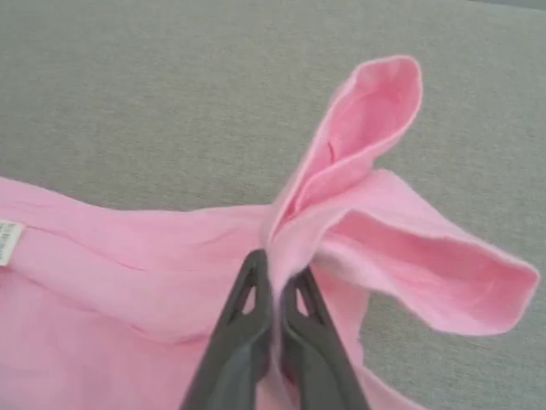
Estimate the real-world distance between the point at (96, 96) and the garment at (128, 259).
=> 5.6 inches
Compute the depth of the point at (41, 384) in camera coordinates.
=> 6.2 inches
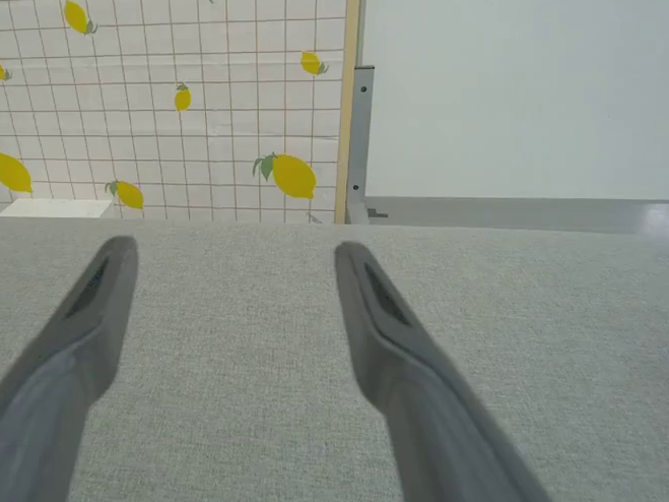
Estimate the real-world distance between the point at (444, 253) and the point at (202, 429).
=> 9.7 inches
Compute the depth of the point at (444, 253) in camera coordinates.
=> 16.9 inches
